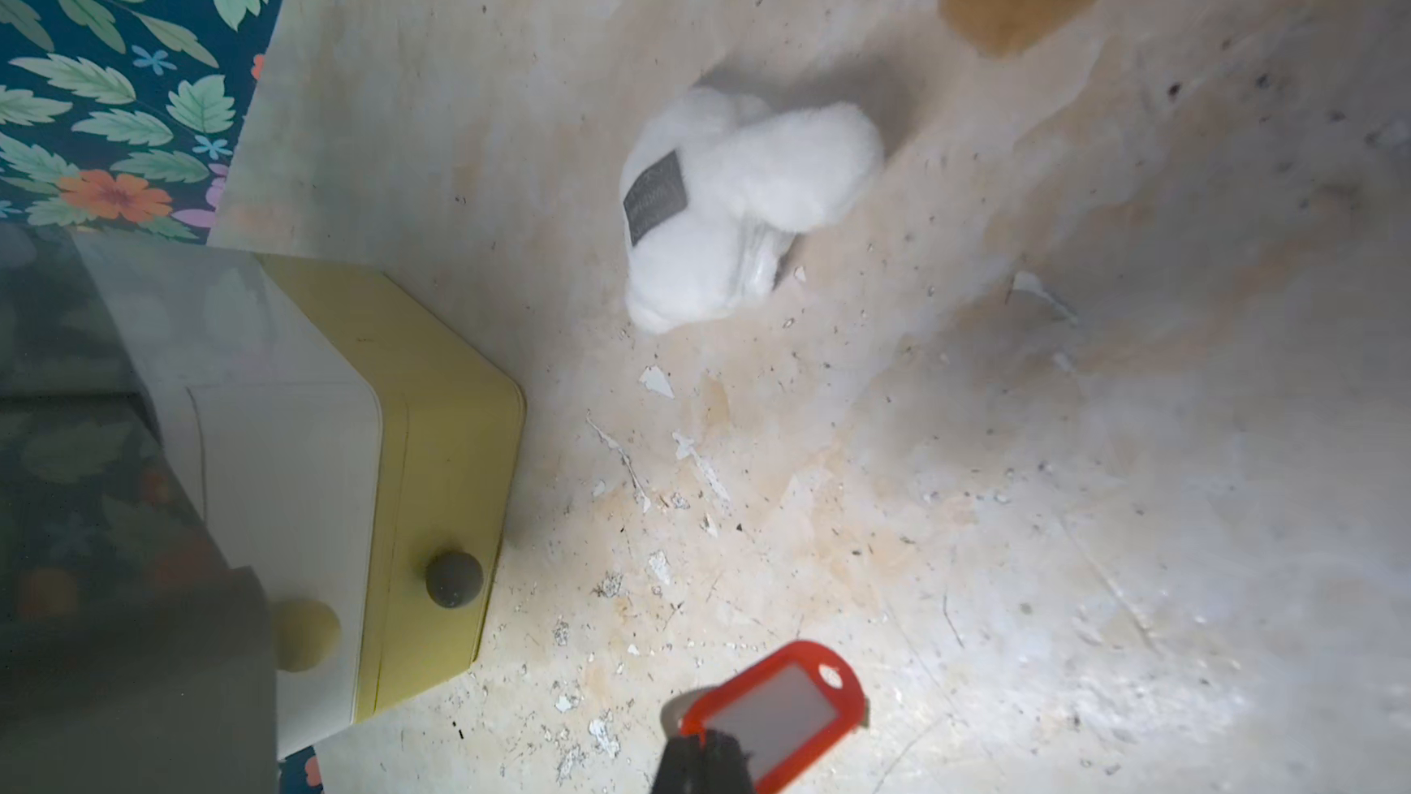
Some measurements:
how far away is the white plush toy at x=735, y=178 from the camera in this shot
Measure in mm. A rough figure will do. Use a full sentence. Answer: From the viewpoint of this photo, the white plush toy at x=735, y=178 is 160 millimetres away.
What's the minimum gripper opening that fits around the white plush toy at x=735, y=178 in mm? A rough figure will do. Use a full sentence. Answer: The estimated width of the white plush toy at x=735, y=178 is 77 millimetres.
